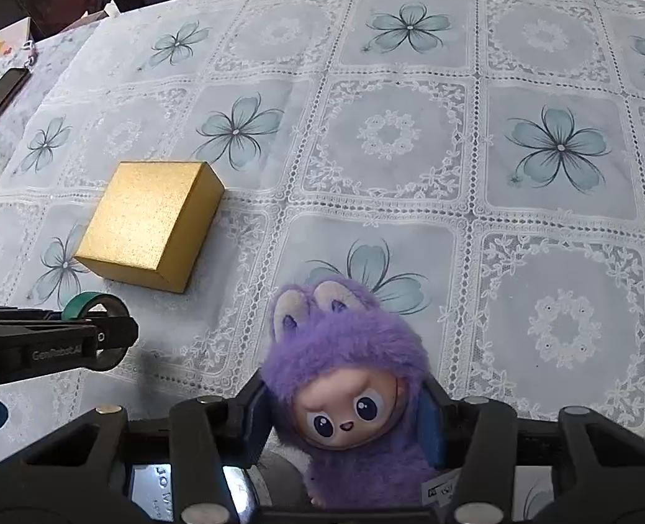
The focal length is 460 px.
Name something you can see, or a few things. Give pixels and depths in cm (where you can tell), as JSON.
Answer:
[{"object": "tape roll", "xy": [82, 306]}, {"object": "purple plush doll", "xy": [346, 382], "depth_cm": 11.4}, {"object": "floral lace tablecloth", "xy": [556, 213]}, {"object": "gold box", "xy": [151, 223], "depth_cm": 29.3}]

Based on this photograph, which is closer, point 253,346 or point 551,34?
point 253,346

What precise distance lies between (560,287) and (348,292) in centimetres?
17.6

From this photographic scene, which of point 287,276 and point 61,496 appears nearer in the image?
point 61,496

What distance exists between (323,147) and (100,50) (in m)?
0.38

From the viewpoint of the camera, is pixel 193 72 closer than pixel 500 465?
No

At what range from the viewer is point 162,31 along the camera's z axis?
0.47 meters

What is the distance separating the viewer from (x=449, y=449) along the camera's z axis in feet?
0.31

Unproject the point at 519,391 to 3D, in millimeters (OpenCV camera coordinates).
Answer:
(107, 70, 230)

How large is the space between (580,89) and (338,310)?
1.004 feet

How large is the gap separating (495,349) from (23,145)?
0.53 metres

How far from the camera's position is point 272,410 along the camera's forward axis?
0.398 feet

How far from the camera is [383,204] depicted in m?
0.30

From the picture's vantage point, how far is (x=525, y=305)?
250 mm

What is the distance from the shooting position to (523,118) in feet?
1.00

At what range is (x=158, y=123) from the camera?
15.48 inches

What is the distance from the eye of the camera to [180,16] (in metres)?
0.48

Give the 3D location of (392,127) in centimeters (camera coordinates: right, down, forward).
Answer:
(5.1, -9.8, 32.8)
